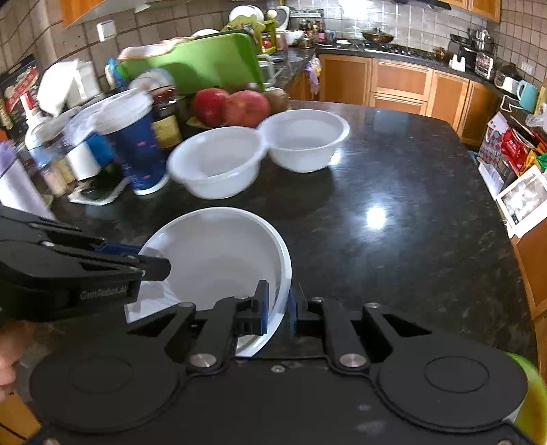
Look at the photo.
(1) Find the real distance, not the image one, between the spot at (280, 94) and the spot at (398, 275).
a) 0.419 m
b) 0.094 m
c) 0.199 m
Solution: a) 0.419 m
(2) Tell me the distance from the viewpoint to the spot at (282, 271).
a) 0.228 m
b) 0.152 m
Solution: b) 0.152 m
(3) Which is at a greater distance from the camera, the spot at (398, 275) or the spot at (280, 94)?
a) the spot at (398, 275)
b) the spot at (280, 94)
Solution: b) the spot at (280, 94)
(4) Find the depth of the spot at (98, 189).
a) 0.162 m
b) 0.343 m
c) 0.077 m
Solution: b) 0.343 m
(5) Give the depth of the spot at (277, 198) relative to the camera.
a) 0.337 m
b) 0.160 m
c) 1.492 m
d) 0.709 m
Solution: a) 0.337 m
(6) What's the depth to the spot at (153, 241)?
a) 0.263 m
b) 0.376 m
c) 0.184 m
Solution: c) 0.184 m
